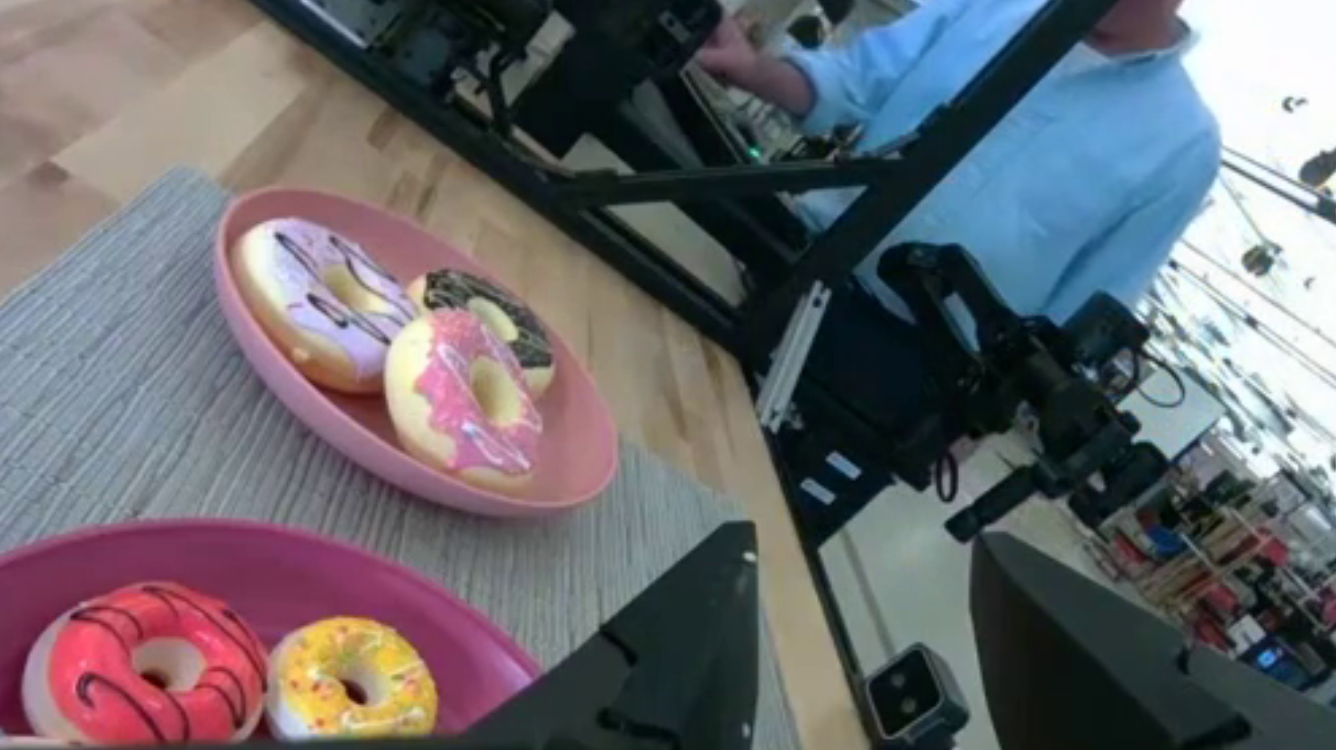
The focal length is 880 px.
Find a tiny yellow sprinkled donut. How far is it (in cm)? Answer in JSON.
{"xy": [349, 675], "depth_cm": 25.2}
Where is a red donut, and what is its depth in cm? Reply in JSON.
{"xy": [147, 670], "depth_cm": 21.0}
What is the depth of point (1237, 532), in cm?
355.0
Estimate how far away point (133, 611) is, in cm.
21.5
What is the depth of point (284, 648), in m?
0.243
